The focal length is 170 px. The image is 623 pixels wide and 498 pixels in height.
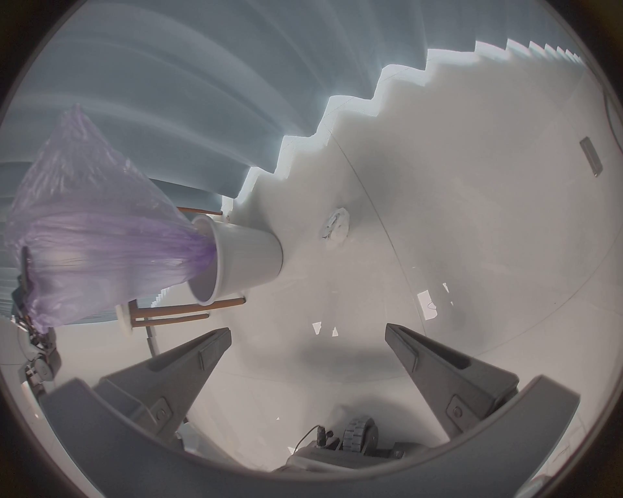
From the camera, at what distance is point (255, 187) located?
61.9cm

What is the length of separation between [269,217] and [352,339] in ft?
1.539

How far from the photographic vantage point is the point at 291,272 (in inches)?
20.59

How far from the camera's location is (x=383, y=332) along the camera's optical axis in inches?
14.96

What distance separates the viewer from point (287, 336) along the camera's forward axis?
53.4cm

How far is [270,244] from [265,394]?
26.63 inches

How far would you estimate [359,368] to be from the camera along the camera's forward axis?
40.5 centimetres

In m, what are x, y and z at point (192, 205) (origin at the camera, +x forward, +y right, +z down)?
(0.592, -0.484, -0.184)

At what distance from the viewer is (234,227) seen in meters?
0.418

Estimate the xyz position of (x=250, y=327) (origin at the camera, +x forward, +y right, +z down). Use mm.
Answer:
(627, -245, 312)

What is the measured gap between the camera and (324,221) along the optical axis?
1.528 feet

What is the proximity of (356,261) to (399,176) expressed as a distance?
23.5 cm

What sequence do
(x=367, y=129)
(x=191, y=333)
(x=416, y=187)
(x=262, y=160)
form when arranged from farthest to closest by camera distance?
(x=191, y=333) → (x=262, y=160) → (x=367, y=129) → (x=416, y=187)

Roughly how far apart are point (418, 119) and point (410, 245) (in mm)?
331

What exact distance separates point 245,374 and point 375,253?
31.41 inches

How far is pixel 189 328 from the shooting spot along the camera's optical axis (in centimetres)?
100.3

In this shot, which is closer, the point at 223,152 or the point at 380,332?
the point at 380,332

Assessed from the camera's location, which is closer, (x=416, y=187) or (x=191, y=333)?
(x=416, y=187)

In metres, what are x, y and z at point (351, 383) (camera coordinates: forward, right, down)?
(0.413, 0.121, 0.394)

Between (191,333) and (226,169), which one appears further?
(191,333)

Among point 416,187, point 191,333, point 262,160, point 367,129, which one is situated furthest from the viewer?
point 191,333

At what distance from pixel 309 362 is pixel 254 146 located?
0.682 metres

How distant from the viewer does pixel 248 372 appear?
2.135 ft
